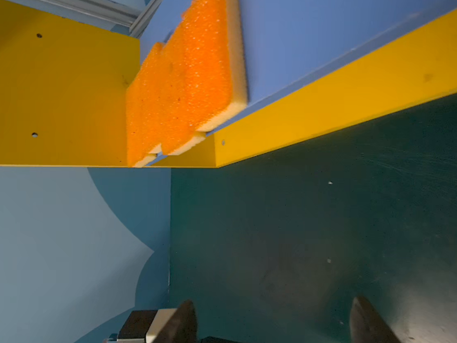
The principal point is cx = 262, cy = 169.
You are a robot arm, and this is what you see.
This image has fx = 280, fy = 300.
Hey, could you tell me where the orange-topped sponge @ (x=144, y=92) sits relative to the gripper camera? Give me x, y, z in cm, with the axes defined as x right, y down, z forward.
(-16.2, -7.6, 36.0)
